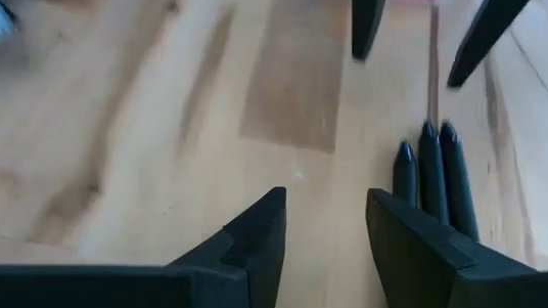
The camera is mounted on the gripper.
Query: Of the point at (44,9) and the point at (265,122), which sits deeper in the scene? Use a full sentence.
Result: For the point at (44,9) versus the point at (265,122), the deeper object is the point at (44,9).
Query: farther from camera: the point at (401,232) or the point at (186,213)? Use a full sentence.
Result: Comparing how far the point at (401,232) and the point at (186,213) are from the camera, the farther is the point at (186,213).
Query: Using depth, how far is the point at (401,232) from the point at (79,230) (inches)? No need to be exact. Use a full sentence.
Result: Going straight from the point at (401,232) to the point at (79,230) covers 5 inches.
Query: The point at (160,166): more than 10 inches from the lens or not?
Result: Nope
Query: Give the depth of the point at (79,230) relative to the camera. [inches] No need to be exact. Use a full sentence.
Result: Looking through the camera, the point at (79,230) is about 5 inches away.
